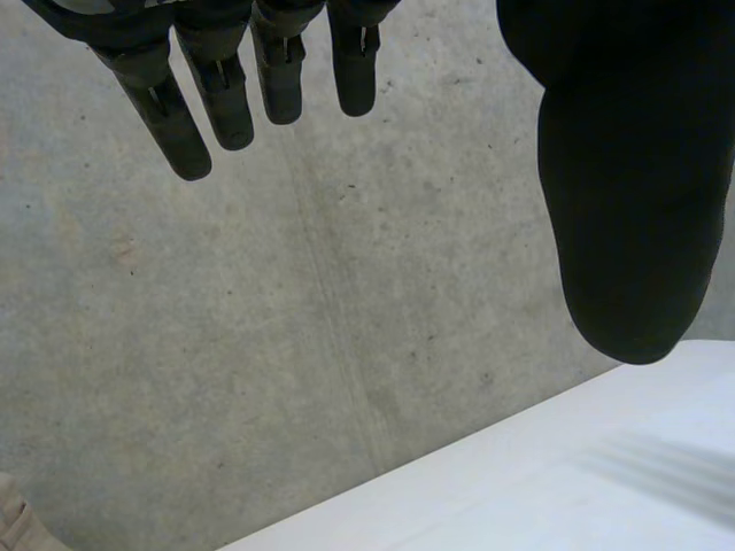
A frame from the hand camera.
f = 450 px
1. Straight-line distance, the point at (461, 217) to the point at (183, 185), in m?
Estimated: 0.426 m.
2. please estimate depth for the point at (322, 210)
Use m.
Around 0.667 m.
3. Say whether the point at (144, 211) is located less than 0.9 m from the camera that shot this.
Yes
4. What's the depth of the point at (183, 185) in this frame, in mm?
It's about 605 mm away.
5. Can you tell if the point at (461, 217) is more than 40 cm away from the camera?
Yes
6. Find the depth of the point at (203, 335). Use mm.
598 mm, roughly.
